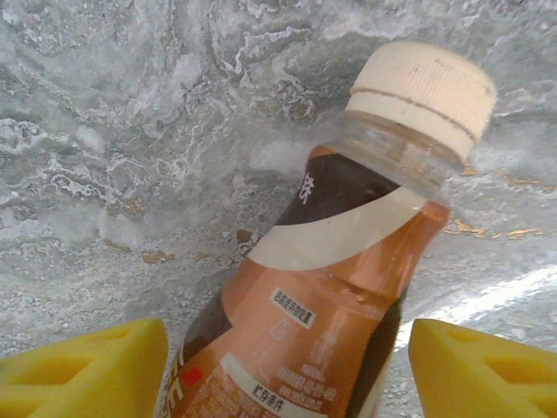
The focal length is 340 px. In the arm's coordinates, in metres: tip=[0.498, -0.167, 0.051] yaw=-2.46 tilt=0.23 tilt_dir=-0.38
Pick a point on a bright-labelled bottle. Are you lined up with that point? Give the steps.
Bright-labelled bottle: pixel (292, 341)
Going straight down, the gripper lands at: (287, 338)
Gap right in the picture ~ 0.003 m
Gap up in the picture ~ 0.010 m
Picture right, in the arm's axes = (cos(yaw), sin(yaw)) = (cos(-2.46), sin(-2.46)) = (-0.777, -0.630)
Picture up, in the arm's axes = (-sin(yaw), cos(yaw)) = (0.630, -0.777)
Move = gap right * picture right + gap up * picture up = 0.003 * (-0.777, -0.630) + 0.010 * (0.630, -0.777) = (0.004, -0.010) m
Goal = tip + move = (0.498, -0.167) + (0.004, -0.010) = (0.502, -0.177) m
Distance to move = sqrt(0.004**2 + (-0.010)**2) = 0.011 m
Lined up (within 0.02 m)? 0.011 < 0.02, so yes
